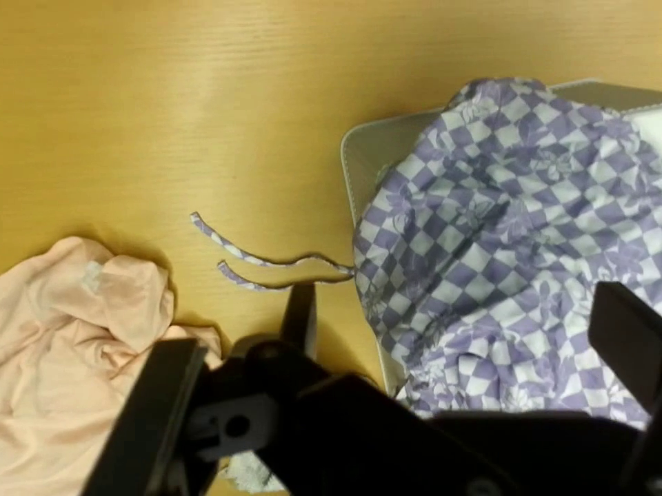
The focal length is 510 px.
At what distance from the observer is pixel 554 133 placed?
1.139 ft

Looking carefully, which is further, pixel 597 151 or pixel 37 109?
pixel 37 109

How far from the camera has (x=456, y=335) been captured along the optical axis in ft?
1.052

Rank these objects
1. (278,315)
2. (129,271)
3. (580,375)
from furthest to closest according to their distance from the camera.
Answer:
(278,315)
(129,271)
(580,375)

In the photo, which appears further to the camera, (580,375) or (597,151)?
(597,151)

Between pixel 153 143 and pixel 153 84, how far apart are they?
0.181 feet

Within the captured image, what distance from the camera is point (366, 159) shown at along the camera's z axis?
0.414m

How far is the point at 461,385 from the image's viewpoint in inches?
12.87

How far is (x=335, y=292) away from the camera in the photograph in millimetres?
565

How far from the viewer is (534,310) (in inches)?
11.75

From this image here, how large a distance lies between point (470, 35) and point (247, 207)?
280 mm

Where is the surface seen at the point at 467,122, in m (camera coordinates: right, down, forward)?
(0.098, -0.090, 0.356)

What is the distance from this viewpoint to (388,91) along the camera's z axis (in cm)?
50.1

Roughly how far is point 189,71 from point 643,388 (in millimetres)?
465

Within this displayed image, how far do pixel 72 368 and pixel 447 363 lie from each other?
1.294 ft

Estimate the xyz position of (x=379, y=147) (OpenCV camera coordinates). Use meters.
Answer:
(0.042, -0.085, 0.428)

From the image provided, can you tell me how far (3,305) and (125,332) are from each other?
5.24 inches

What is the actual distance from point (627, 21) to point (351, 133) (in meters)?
0.302

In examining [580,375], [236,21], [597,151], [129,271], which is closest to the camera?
[580,375]

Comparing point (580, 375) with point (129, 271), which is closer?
point (580, 375)

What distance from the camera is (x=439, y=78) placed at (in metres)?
0.499

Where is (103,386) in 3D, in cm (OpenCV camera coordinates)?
(-23.3, 14.3, 53.9)

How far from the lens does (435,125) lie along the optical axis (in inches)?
13.80
